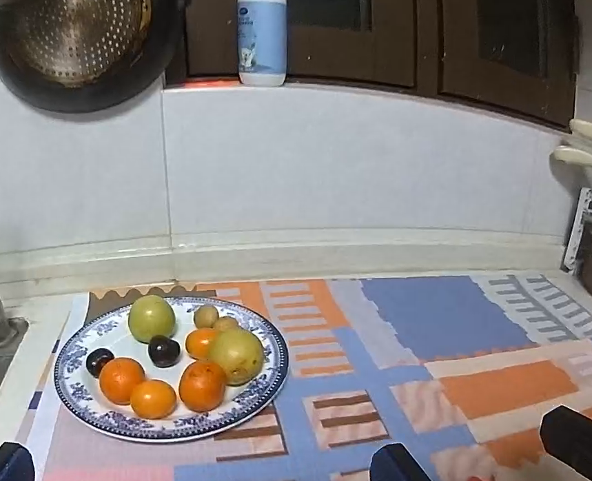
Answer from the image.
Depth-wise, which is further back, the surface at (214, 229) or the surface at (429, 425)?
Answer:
The surface at (214, 229).
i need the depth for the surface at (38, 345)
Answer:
38.0 centimeters.
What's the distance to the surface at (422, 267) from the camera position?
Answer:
62.6 centimeters.
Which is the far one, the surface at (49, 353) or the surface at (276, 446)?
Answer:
The surface at (49, 353).
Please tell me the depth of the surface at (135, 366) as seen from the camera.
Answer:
31.8 centimeters.
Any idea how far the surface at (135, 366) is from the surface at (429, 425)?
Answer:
25.5 centimeters.
